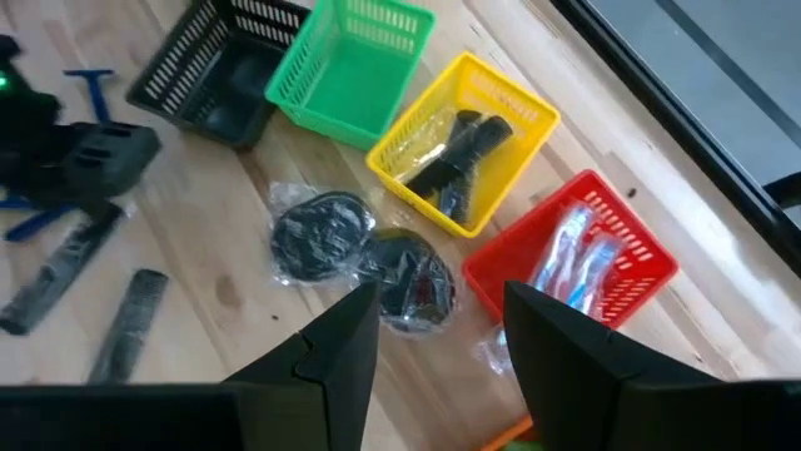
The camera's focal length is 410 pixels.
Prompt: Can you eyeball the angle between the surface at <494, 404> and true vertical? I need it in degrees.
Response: 90°

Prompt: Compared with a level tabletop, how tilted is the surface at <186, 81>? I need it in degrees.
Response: 78°

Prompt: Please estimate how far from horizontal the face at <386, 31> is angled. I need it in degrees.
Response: 78°

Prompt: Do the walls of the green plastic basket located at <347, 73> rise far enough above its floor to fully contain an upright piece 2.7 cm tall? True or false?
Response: True

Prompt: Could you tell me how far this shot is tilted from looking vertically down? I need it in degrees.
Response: 18°

